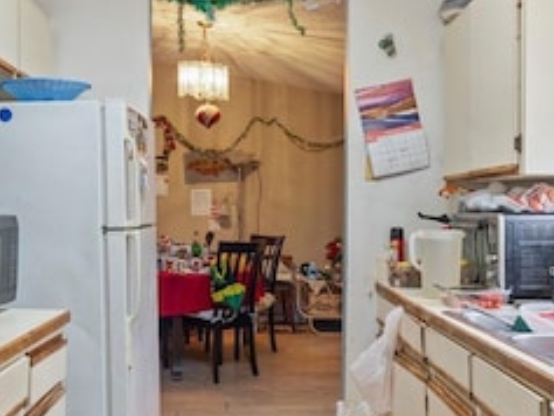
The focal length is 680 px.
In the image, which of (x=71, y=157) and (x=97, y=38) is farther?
(x=97, y=38)

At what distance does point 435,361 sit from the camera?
2.21 meters

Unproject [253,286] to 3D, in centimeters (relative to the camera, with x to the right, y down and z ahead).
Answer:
(-19, 64, 536)

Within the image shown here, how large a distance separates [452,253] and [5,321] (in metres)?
1.62

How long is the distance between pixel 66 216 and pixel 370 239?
5.14ft

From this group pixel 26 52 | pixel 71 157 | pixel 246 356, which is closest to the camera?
pixel 71 157

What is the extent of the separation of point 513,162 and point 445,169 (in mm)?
780

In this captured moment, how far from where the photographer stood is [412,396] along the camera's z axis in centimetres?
246

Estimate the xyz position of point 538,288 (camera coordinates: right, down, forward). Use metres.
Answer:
(0.96, 0.30, 2.51)

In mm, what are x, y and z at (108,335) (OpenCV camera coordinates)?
(-631, 481, 2487)

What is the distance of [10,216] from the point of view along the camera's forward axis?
2.24 metres

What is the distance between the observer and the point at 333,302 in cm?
711

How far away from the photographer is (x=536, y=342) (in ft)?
5.88

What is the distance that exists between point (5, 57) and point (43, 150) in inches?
19.9

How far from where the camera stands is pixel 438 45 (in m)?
3.45

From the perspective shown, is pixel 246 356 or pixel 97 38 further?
pixel 246 356

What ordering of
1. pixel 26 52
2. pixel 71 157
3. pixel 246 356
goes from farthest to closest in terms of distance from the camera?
pixel 246 356 > pixel 26 52 > pixel 71 157

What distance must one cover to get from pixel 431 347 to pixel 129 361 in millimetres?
1139

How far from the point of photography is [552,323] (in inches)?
76.8

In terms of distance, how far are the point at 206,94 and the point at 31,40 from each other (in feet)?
7.17

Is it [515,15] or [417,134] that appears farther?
[417,134]

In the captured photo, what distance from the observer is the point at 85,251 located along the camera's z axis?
2.45 metres

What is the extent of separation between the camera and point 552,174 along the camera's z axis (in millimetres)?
2479
